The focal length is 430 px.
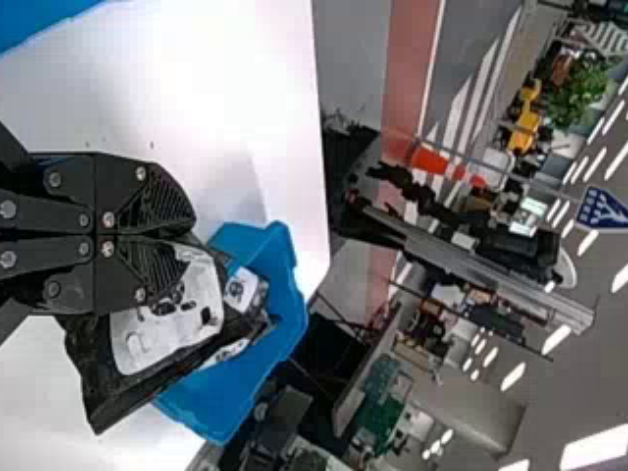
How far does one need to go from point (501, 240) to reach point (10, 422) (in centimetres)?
180.5

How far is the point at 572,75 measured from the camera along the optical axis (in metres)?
9.65

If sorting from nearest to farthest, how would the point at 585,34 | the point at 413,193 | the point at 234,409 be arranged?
the point at 234,409 < the point at 413,193 < the point at 585,34

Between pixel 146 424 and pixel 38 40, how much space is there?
490 mm

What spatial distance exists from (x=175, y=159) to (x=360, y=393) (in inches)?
99.90

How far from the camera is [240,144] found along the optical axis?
1.597 ft

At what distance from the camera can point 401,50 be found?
110.77 inches

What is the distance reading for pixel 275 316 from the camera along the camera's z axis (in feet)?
2.15

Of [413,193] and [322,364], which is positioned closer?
[413,193]

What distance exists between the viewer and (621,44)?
9021 mm

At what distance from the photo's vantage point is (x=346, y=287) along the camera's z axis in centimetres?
427.5

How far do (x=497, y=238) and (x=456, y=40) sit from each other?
2.65 m

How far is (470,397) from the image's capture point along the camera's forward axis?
7.03m

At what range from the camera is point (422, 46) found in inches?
122.49

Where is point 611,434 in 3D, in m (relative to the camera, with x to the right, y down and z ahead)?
(2.704, 1.817, 3.756)

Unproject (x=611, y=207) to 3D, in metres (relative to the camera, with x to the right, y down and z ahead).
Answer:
(2.404, -0.230, 3.339)

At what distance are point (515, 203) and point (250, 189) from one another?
11286mm

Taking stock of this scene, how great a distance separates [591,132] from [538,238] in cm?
1070.8

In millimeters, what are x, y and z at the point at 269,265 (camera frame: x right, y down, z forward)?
(-61, 42, 592)

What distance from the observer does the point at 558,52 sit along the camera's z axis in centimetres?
975.0

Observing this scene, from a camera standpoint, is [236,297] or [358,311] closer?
[236,297]

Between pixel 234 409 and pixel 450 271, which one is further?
pixel 450 271

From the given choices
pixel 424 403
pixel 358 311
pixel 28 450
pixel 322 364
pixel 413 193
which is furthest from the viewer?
pixel 424 403
